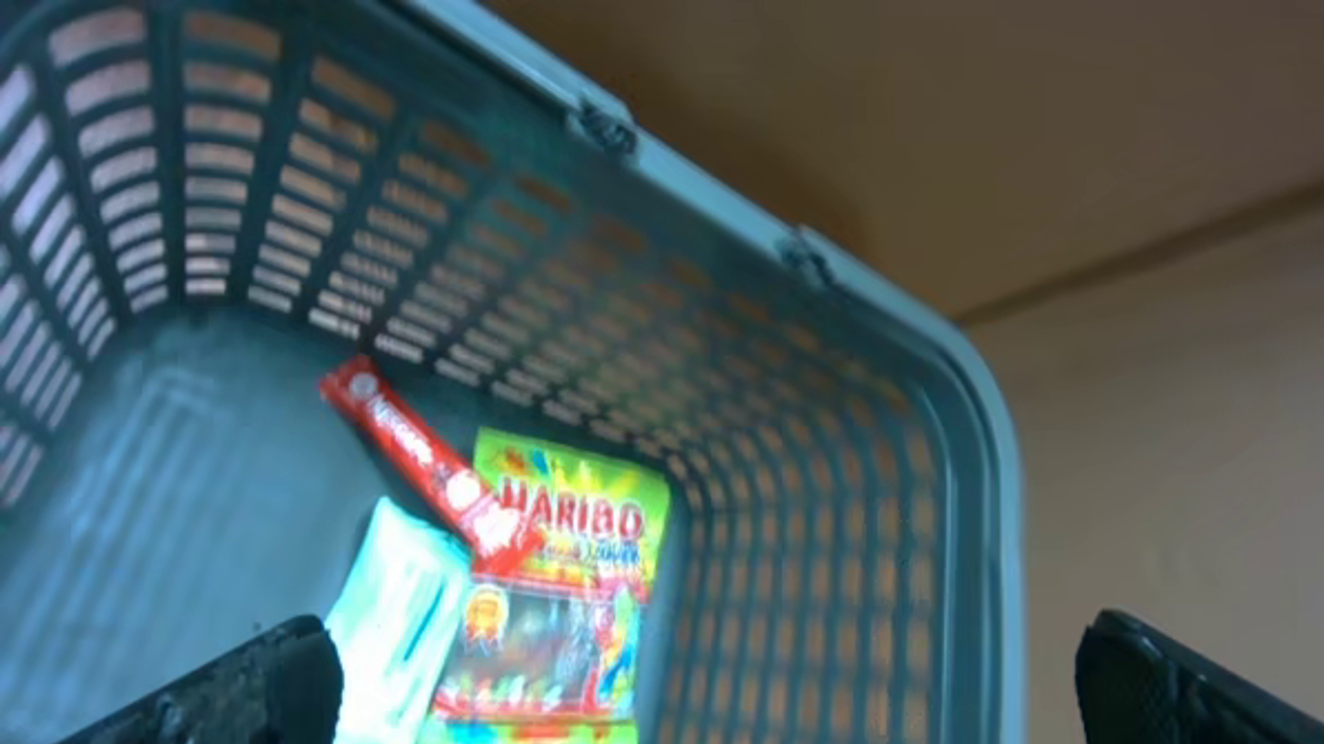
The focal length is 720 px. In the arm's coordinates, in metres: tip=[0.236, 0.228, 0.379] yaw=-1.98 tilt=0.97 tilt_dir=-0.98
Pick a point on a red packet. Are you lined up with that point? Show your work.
Red packet: pixel (496, 525)
Spot straight below the gripper: (269, 632)
Offset right in the picture ≈ 0.107 m
Offset up in the picture ≈ 0.063 m
Picture right, in the arm's axes = (cos(yaw), sin(yaw)) = (cos(-1.98), sin(-1.98)) = (-0.398, -0.917)
Picture up, in the arm's axes = (-sin(yaw), cos(yaw)) = (0.917, -0.398)
Move = offset right × picture right + offset up × picture up = 0.107 × (-0.398, -0.917) + 0.063 × (0.917, -0.398) = (0.015, -0.123) m
Target = tip + move = (0.236, 0.228) + (0.015, -0.123) = (0.251, 0.105) m
Length of the move = √(0.015² + (-0.123)²) = 0.124 m
Lined up (within 0.02 m)? 0.124 ≥ 0.02, so no
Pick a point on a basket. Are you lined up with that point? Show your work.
Basket: pixel (318, 178)
Spot straight below the gripper: (269, 632)
Offset right in the picture ≈ -0.033 m, after correcting for the viewing angle (in raw pixels, the point is right of the landing spot)
Offset up in the picture ≈ 0.179 m
Picture right, in the arm's axes = (cos(yaw), sin(yaw)) = (cos(-1.98), sin(-1.98)) = (-0.398, -0.917)
Picture up, in the arm's axes = (-sin(yaw), cos(yaw)) = (0.917, -0.398)
Move = offset right × picture right + offset up × picture up = -0.033 × (-0.398, -0.917) + 0.179 × (0.917, -0.398) = (0.177, -0.041) m
Target = tip + move = (0.236, 0.228) + (0.177, -0.041) = (0.413, 0.187) m
Length of the move = √(0.177² + (-0.041)²) = 0.182 m
Lined up (within 0.02 m)? 0.182 ≥ 0.02, so no
